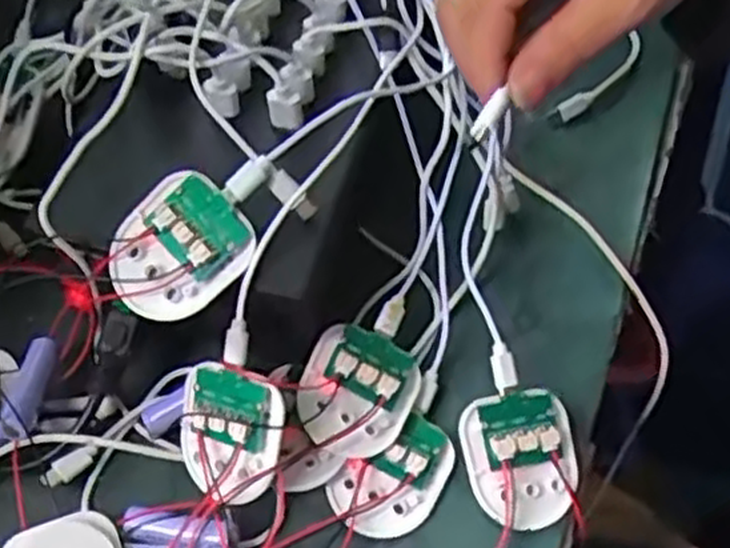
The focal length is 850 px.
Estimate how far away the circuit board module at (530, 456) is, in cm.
36.7
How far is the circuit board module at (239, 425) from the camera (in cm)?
35.4
